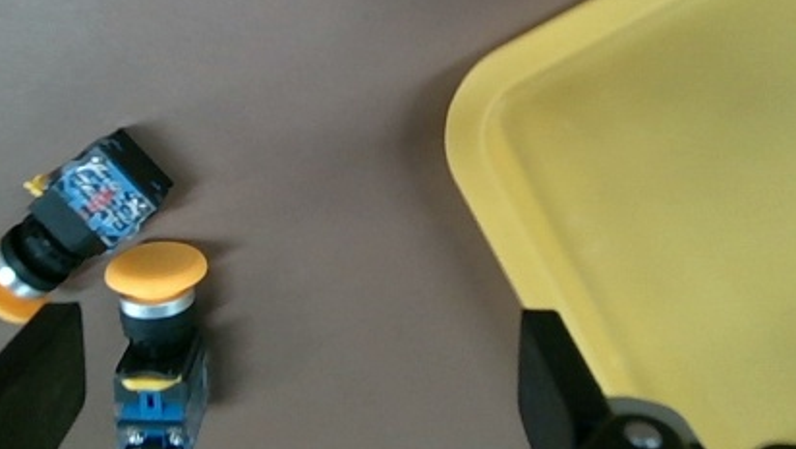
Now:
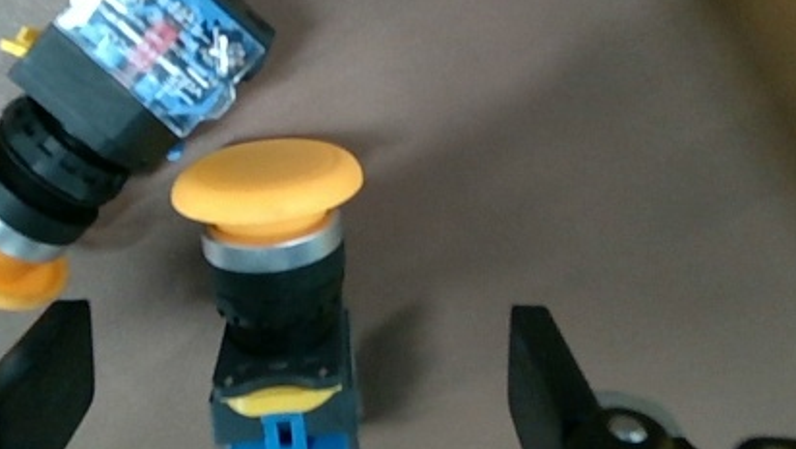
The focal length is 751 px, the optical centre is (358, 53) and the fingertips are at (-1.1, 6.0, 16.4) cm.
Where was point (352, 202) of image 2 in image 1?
[199, 283]
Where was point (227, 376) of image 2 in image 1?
[122, 368]
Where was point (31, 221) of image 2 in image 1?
[32, 279]
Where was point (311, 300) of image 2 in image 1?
[172, 333]
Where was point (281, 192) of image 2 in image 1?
[157, 280]
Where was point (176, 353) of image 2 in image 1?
[106, 350]
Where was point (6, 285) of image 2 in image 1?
[15, 309]
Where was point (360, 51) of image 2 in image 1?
[221, 197]
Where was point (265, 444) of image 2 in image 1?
[140, 405]
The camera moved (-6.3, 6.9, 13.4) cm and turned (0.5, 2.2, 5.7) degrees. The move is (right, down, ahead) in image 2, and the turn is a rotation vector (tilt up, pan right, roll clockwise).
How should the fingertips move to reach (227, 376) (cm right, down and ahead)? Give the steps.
In image 1: (122, 368)
Lens distortion: small
With the camera's turn undone = (122, 368) rotated by (-0.5, -2.2, -5.7) degrees = (122, 403)
Shift in x = 122 - 227 = -105 px
Pixels from centre = 122 - 358 = -236 px
Depth = (focal length × move right - pixels from centre × move ahead) / shift = (751 × (-6.3) - (-236) × 13.4) / (-105) = (-4731.3 - (-3162.4)) / (-105) = -1568.9 / (-105) = 14.9 cm
Right of the camera = (x - centre x) × depth / focal length = (227 - 358) × 14.9 / 751 = -2.6 cm
Down from the camera = (y - centre y) × depth / focal length = (376 - 53) × 14.9 / 751 = 6.4 cm
From the fingertips = (right, down, depth) - fingertips = (-2.6, 6.4, 14.9) - (-1.1, 6.0, 16.4) = (-1.5, 0.4, -1.5) cm
Would closing now pinch that exact spot? yes
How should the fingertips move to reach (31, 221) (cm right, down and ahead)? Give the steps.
In image 1: (32, 279)
Lens distortion: small
With the camera's turn undone = (32, 279) rotated by (-0.5, -2.2, -5.7) degrees = (21, 323)
Shift in y = 323 - 221 = 102 px
Pixels from centre = 323 - 53 = 270 px
Depth = (focal length × move down - pixels from centre × move ahead) / shift = (751 × 6.9 - 270 × 13.4) / 102 = (5181.9 - 3618) / 102 = 1563.9 / 102 = 15.3 cm
Right of the camera = (x - centre x) × depth / focal length = (31 - 358) × 15.3 / 751 = -6.7 cm
Down from the camera = (y - centre y) × depth / focal length = (221 - 53) × 15.3 / 751 = 3.4 cm
From the fingertips = (right, down, depth) - fingertips = (-6.7, 3.4, 15.3) - (-1.1, 6.0, 16.4) = (-5.6, -2.6, -1.1) cm
Would closing now pinch that exact spot? no
